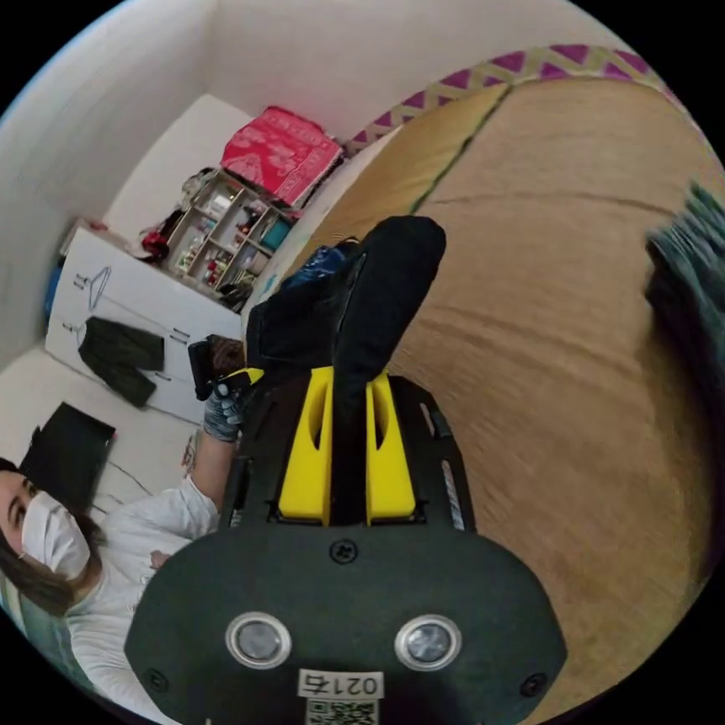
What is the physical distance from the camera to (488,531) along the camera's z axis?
19.3cm

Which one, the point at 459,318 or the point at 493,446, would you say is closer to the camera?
the point at 493,446

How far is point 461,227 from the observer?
1.388ft

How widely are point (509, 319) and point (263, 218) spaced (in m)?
2.87

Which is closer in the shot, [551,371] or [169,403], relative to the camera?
[551,371]

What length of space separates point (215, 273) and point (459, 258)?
2771 mm

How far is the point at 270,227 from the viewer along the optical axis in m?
2.33

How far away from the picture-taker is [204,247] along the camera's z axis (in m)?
2.14

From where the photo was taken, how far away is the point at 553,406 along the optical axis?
20.7 cm

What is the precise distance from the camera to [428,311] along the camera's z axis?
0.40 meters

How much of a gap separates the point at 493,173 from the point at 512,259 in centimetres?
31.7

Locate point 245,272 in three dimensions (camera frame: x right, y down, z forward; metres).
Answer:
(-1.325, -1.036, 2.418)

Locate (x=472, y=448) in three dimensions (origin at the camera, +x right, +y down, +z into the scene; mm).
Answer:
(130, 99, 253)

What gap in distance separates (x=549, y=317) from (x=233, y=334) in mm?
2503

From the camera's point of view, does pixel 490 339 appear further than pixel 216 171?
No

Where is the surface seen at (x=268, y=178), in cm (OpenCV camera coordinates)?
(-92.2, -185.5, 187.4)

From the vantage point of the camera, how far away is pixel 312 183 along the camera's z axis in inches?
79.64

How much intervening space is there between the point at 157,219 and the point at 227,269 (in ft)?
3.58

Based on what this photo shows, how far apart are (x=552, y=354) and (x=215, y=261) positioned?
299.4 cm

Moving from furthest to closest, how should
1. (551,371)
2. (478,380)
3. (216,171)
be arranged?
(216,171) → (478,380) → (551,371)

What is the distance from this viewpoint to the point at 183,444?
1.94m

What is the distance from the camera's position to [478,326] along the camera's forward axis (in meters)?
0.32

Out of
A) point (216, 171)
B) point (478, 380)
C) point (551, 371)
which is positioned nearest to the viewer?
point (551, 371)
